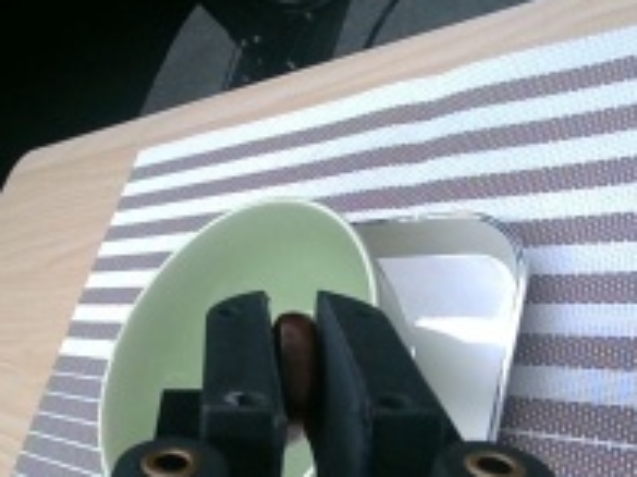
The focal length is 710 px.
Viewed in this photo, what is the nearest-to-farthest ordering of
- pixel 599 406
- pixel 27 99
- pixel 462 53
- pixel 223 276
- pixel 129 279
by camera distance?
pixel 599 406 → pixel 223 276 → pixel 462 53 → pixel 129 279 → pixel 27 99

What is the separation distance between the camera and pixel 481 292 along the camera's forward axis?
0.268 metres

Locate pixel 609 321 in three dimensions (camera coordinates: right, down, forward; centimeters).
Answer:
(9.2, 2.7, 24.0)

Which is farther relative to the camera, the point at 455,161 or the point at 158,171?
the point at 158,171

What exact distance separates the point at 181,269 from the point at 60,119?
1.240m

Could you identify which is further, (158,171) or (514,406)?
(158,171)

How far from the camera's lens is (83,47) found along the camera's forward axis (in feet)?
4.773

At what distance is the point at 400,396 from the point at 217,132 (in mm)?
376

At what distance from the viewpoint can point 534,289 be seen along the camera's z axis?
0.857ft

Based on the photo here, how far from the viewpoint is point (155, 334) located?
28.0 cm

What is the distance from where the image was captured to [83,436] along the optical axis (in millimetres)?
369

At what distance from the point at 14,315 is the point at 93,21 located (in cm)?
114.4

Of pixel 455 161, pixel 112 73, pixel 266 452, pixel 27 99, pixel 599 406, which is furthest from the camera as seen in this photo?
pixel 112 73

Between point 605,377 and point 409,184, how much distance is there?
12.2 cm

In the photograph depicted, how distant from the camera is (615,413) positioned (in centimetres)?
22.4

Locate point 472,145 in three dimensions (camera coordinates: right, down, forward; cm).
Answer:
(6.2, -3.8, 31.1)

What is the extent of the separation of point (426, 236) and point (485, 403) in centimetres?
7.3

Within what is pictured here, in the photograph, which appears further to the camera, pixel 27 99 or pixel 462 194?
pixel 27 99

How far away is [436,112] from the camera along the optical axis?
1.093 ft

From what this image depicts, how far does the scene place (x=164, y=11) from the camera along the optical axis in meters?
1.650

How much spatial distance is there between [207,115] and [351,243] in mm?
249

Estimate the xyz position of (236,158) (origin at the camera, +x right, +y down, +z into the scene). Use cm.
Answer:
(-4.8, -4.6, 41.0)

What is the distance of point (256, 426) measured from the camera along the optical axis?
7.3 cm
